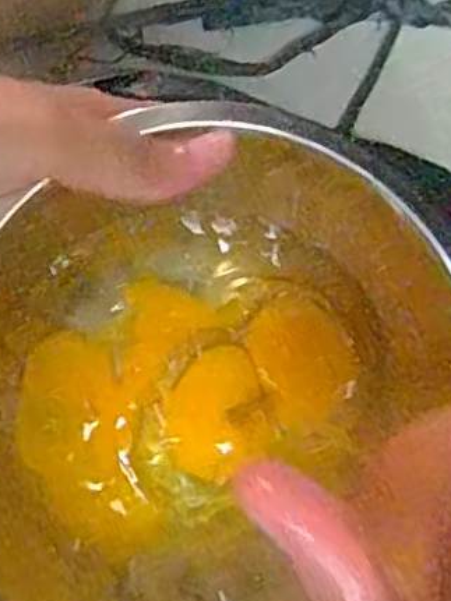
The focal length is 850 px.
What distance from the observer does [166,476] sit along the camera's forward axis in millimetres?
315

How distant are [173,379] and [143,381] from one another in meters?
0.011

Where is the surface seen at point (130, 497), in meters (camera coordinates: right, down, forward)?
(-0.034, 0.066, 0.312)

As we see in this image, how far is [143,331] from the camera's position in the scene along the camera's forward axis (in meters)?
0.315

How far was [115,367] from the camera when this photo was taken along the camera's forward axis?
0.314 m

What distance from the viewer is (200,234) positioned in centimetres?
30.9

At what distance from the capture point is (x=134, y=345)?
0.315 meters

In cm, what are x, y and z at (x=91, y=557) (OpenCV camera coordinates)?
(-4.6, 8.5, 30.6)

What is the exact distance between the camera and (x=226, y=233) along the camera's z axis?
1.016 ft

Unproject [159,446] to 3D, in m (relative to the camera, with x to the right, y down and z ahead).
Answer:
(-0.024, 0.050, 0.316)

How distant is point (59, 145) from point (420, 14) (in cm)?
38.7

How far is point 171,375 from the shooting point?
0.318 m

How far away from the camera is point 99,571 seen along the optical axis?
30.5 centimetres

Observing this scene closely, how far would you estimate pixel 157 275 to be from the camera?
12.27 inches

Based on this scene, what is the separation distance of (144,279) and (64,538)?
91 mm
